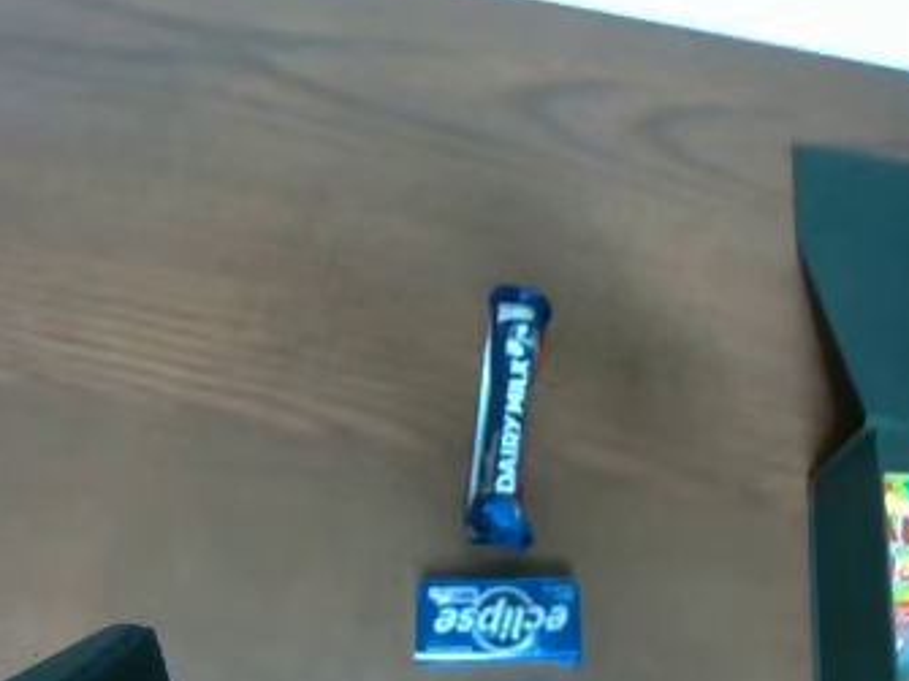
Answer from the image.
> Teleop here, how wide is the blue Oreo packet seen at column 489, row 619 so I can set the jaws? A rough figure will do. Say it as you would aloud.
four centimetres
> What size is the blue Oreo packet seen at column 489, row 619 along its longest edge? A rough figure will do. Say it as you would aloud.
eight centimetres
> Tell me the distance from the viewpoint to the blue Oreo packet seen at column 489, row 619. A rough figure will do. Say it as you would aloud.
forty-one centimetres
